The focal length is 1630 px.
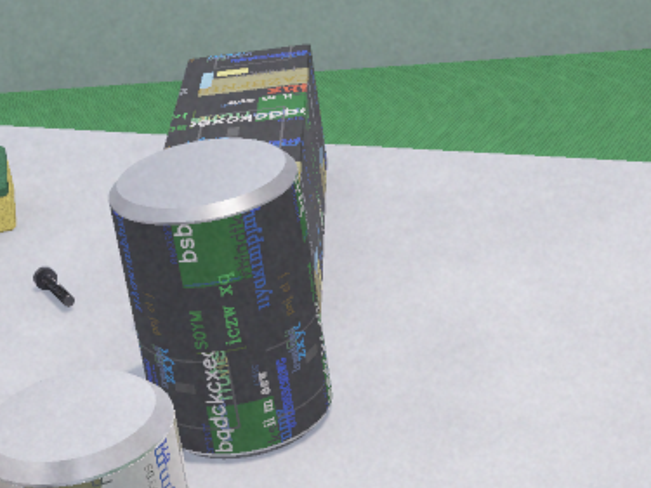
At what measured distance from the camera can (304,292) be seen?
63.3cm

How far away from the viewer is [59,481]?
0.403 metres

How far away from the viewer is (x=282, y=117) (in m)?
0.784

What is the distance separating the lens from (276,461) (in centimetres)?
63.9

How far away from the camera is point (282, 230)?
24.15 inches

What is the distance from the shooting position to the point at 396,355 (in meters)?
0.702

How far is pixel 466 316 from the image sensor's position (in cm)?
72.5

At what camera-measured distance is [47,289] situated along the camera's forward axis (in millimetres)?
807

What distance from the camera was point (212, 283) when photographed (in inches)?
23.89
